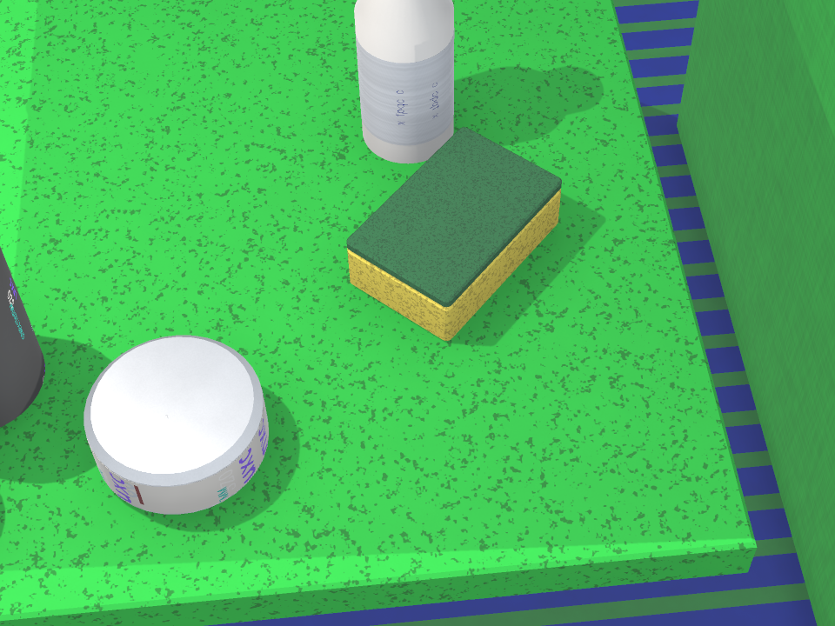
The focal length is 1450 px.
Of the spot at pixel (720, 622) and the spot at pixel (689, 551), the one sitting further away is the spot at pixel (720, 622).
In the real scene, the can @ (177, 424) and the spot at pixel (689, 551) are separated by 0.246 m, point to point.
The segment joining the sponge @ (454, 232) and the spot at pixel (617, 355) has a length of 0.104 m.
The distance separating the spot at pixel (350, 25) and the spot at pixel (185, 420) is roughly 0.316 m.
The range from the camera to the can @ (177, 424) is 0.678 m.
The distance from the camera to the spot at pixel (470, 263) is 0.730 m.
